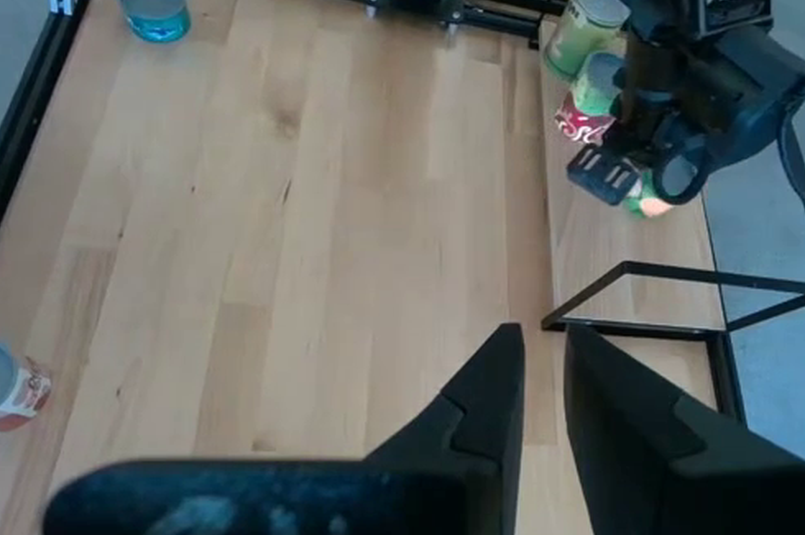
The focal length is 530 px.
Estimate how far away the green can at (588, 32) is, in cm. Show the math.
True span: about 5.8 cm
Endpoints: (564, 14), (605, 44)
Apparent span = sqrt((605 - 564)^2 + (44 - 14)^2) = 51 px
Distance from the camera = focal length * true span / apparent span = 530 * 5.8 / 51 = 60.3 cm
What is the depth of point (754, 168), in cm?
206.9
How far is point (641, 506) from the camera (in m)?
0.064
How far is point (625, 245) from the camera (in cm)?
59.2
